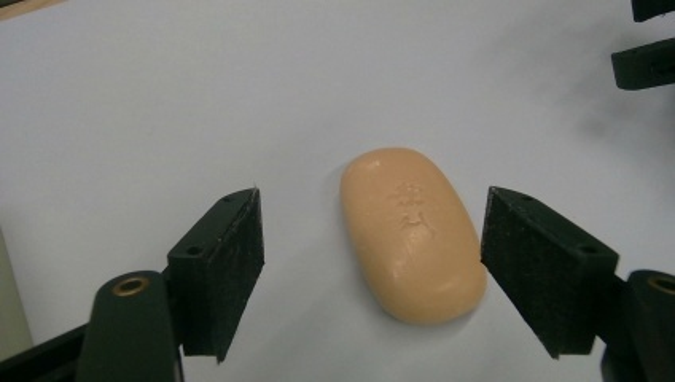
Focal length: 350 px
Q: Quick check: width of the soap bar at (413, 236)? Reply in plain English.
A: 2.1 inches, roughly.
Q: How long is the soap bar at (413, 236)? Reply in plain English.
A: I'd guess 3.5 inches.
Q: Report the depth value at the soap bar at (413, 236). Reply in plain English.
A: Close to 6.0 inches.
